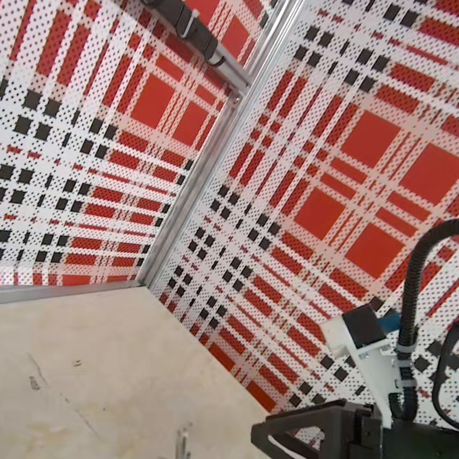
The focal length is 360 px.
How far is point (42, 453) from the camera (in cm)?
39.4
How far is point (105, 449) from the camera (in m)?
0.439
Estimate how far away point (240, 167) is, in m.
0.754
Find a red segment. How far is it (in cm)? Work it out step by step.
Position in the image: (377, 248)
Endpoints: (358, 238), (390, 262)
Size in pixels = √((390 - 358)² + (262 - 238)²) = 40 px
Actual size ≈ 6.6 cm
Depth = focal length · actual size / size in pixels = 360 · 6.6 / 40 = 59.4 cm
